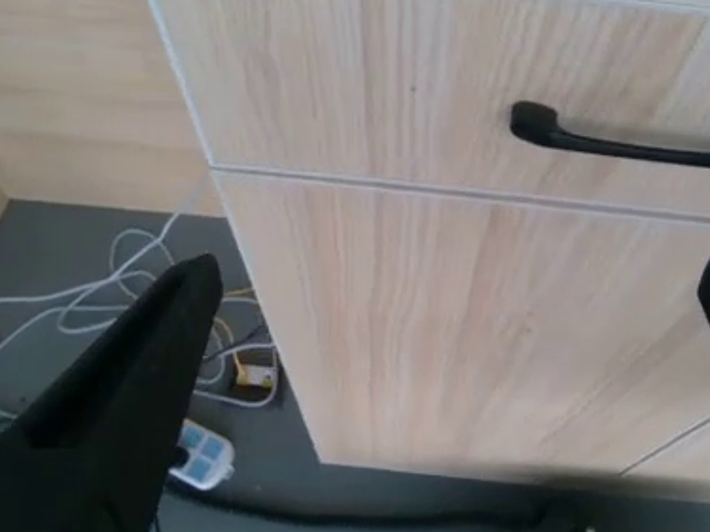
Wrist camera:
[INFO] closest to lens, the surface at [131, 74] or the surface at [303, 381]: The surface at [303, 381]
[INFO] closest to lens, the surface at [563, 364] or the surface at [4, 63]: The surface at [563, 364]
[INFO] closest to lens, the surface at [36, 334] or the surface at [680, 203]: The surface at [680, 203]
